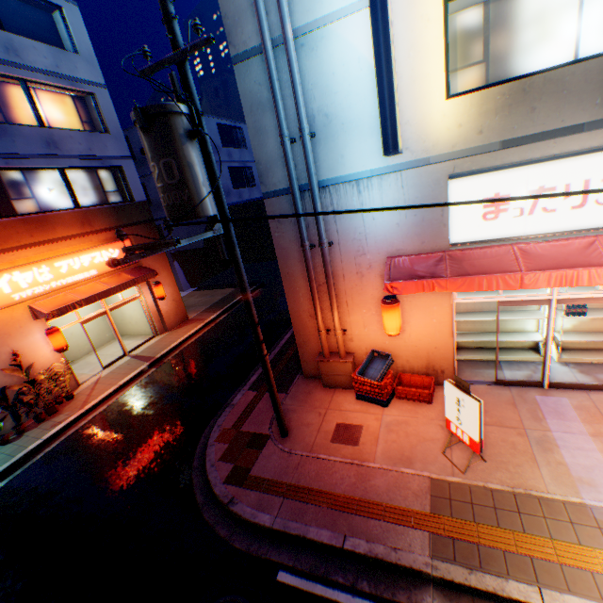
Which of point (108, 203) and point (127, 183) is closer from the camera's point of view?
point (108, 203)

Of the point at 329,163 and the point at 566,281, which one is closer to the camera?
the point at 566,281

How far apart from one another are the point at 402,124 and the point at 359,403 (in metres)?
6.80

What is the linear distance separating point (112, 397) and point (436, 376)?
37.8 ft

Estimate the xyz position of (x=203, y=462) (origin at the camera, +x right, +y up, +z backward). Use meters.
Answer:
(-2.51, -4.09, -7.68)

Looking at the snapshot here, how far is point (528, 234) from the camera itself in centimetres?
645

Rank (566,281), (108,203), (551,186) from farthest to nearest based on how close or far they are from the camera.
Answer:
(108,203) → (551,186) → (566,281)

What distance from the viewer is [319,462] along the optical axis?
6.76 metres

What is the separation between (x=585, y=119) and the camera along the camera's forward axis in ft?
17.4

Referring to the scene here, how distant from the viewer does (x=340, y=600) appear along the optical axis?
4.62 meters

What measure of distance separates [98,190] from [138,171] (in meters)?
8.72

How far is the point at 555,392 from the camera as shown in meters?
7.30

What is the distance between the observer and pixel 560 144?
5.56 meters

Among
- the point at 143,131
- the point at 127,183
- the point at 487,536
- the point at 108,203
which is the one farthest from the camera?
the point at 127,183

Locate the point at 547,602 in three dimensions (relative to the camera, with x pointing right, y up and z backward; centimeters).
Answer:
(328, -401, -402)

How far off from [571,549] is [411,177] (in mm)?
6930

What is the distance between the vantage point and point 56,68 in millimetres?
11875

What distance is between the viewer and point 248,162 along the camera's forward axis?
25516 mm

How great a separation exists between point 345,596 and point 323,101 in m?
9.18

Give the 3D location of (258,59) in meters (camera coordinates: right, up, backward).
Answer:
(-0.96, 5.42, -6.76)

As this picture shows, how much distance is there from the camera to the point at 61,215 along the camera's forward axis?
1181cm

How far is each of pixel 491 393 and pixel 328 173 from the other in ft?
22.4

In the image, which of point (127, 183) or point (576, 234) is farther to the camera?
point (127, 183)
